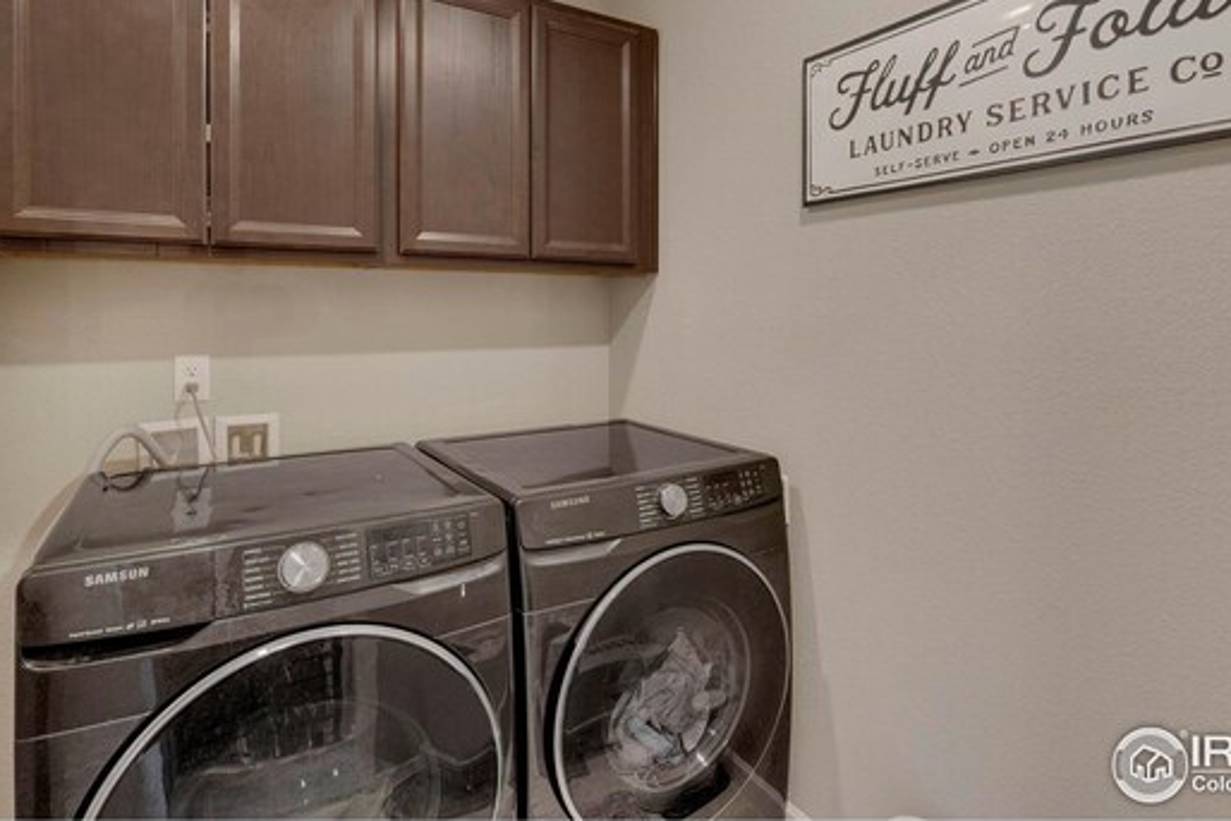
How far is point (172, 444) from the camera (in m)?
1.562
